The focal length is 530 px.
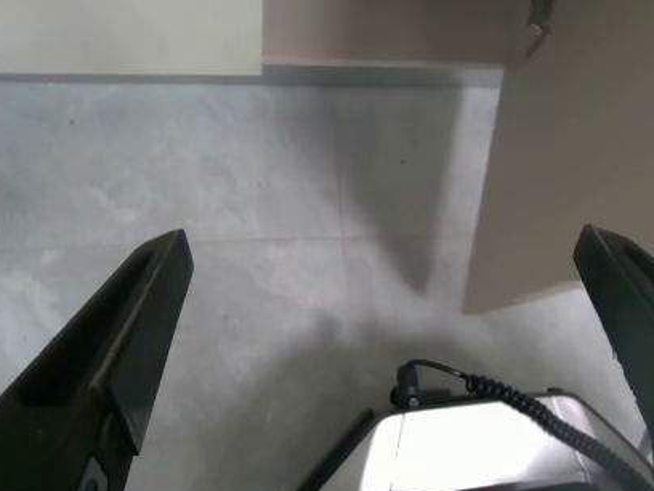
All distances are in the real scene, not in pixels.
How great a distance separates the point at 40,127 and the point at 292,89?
38.4cm

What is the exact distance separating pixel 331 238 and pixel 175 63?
33.2 centimetres

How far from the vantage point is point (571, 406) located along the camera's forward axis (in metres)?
0.60

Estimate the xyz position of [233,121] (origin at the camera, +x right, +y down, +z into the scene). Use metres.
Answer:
(-0.149, -0.198, 0.843)

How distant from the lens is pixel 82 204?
784mm

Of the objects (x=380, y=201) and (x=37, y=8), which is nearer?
(x=37, y=8)

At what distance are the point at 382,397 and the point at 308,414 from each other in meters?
0.12

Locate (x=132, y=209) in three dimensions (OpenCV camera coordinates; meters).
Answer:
(-0.291, -0.054, 0.794)

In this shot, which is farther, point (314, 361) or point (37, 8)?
point (314, 361)

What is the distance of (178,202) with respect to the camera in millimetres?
805

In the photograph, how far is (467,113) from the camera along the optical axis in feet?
2.96

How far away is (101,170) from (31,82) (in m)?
0.17

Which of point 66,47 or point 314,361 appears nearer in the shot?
point 66,47

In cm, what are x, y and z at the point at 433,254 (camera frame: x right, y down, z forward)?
(17.3, 1.3, 84.5)

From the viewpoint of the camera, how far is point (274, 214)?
82.4 cm

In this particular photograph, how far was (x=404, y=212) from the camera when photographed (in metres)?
0.85

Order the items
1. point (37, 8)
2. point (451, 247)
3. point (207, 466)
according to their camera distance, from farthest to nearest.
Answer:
point (451, 247) → point (207, 466) → point (37, 8)

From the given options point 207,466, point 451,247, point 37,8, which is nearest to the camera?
point 37,8

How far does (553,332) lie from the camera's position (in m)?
0.85

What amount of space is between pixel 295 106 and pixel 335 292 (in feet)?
1.01

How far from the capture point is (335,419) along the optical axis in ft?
2.55

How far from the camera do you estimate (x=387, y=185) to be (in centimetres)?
85.8

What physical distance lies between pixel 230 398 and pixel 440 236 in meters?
0.42
